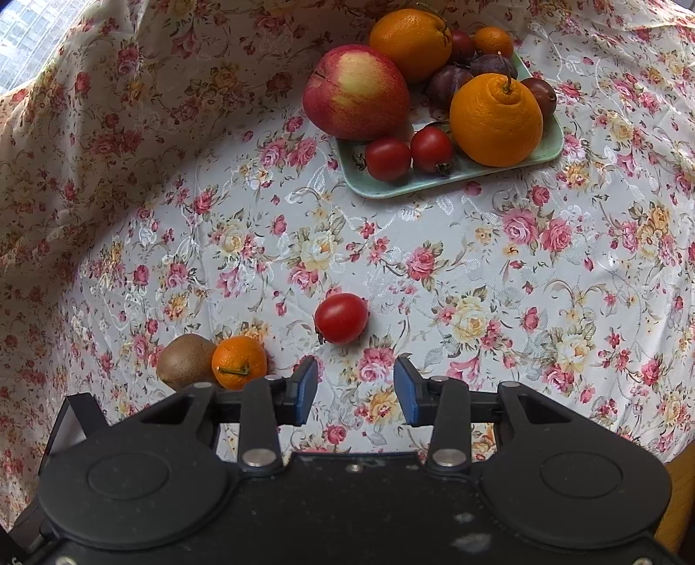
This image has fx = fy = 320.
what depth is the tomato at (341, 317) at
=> 0.212 m.
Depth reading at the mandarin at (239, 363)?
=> 0.216 m.
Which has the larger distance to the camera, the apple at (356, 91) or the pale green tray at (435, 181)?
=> The pale green tray.
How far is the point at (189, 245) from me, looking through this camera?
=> 0.273 m.
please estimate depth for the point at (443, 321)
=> 0.222 m.
